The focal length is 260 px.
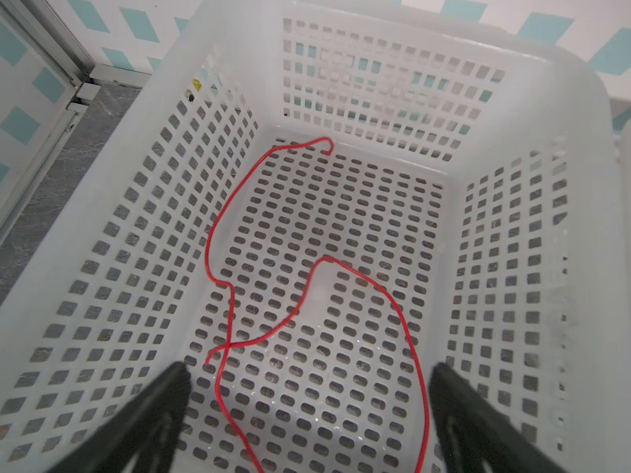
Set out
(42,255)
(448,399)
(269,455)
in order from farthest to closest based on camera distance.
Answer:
1. (269,455)
2. (42,255)
3. (448,399)

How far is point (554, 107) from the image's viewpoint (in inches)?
6.96

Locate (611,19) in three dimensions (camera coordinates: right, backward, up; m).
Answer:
(0.202, -0.184, 0.139)

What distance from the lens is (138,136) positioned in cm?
14.3

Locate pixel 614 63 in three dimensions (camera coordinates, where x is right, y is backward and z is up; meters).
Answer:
(0.228, -0.207, 0.124)

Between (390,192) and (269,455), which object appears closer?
(269,455)

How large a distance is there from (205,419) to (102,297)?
0.356ft

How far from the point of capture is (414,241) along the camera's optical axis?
0.24 m

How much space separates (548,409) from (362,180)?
18.6 centimetres

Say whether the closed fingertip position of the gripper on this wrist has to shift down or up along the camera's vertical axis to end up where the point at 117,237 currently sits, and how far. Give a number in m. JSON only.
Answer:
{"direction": "up", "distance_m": 0.048}

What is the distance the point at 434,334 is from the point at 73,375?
231 millimetres

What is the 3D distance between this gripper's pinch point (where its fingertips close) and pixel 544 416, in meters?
0.12

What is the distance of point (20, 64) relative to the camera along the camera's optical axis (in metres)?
0.27

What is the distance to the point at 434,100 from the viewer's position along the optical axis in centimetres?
20.9

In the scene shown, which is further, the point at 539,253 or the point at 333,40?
the point at 333,40

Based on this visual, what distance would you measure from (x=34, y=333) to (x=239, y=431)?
13.2cm

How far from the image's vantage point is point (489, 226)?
200 mm

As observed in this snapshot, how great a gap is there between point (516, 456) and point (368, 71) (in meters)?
0.22

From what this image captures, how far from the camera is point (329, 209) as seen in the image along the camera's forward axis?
0.787ft

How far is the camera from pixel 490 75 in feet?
0.61

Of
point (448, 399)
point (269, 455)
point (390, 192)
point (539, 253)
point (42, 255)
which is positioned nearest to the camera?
point (448, 399)

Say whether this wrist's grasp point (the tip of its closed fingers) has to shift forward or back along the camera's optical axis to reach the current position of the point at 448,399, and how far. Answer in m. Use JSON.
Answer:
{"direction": "back", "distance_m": 0.020}

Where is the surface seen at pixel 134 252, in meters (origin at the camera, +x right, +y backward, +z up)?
(-0.109, -0.155, -0.009)

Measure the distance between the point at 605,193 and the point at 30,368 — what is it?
0.961ft

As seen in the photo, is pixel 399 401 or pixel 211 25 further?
pixel 399 401

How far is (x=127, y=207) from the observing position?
144mm

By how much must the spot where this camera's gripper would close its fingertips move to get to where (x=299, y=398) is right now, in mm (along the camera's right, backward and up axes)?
(-9, -99, -62)
